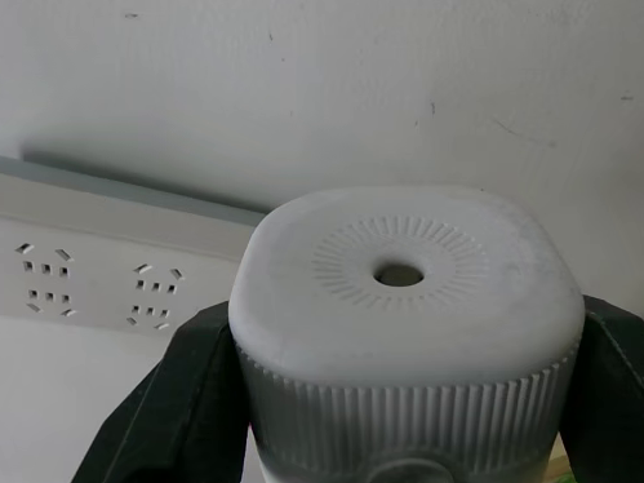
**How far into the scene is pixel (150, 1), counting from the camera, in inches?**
6.2

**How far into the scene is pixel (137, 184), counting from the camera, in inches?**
8.7

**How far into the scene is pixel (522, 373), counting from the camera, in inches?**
2.6

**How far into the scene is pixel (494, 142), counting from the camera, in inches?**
8.0

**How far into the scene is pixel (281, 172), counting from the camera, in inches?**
8.5

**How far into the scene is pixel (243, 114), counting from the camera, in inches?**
7.6

